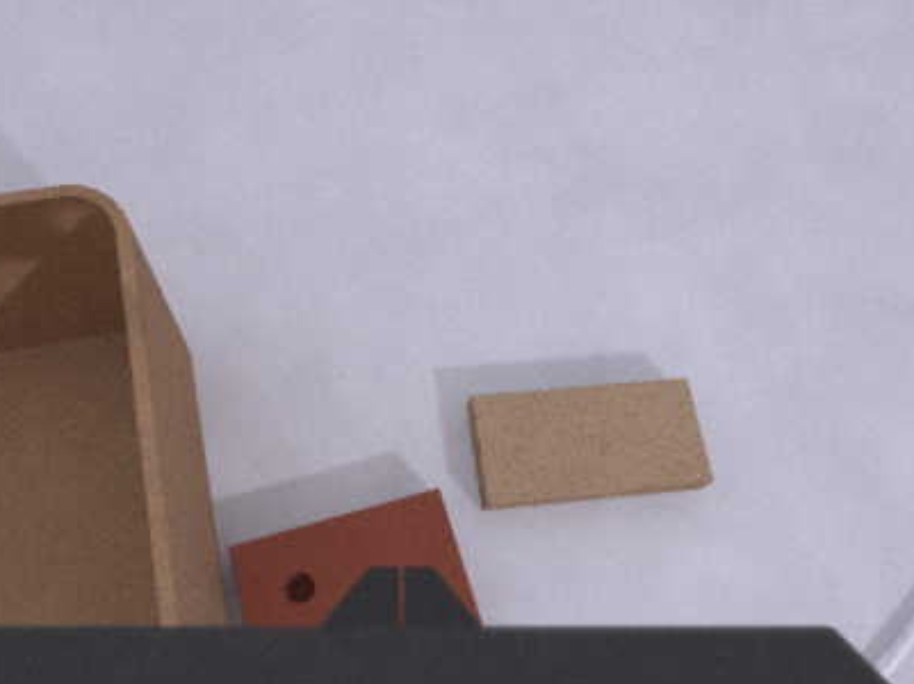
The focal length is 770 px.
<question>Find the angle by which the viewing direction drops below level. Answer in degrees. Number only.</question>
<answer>64</answer>
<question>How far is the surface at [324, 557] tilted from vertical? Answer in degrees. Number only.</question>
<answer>90</answer>
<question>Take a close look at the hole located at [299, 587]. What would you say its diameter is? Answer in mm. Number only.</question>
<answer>11</answer>
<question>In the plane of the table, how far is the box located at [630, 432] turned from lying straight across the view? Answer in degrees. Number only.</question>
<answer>8</answer>
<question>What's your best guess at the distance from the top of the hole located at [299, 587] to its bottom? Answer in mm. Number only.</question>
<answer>9</answer>
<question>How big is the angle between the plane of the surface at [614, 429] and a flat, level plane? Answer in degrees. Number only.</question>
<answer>0</answer>
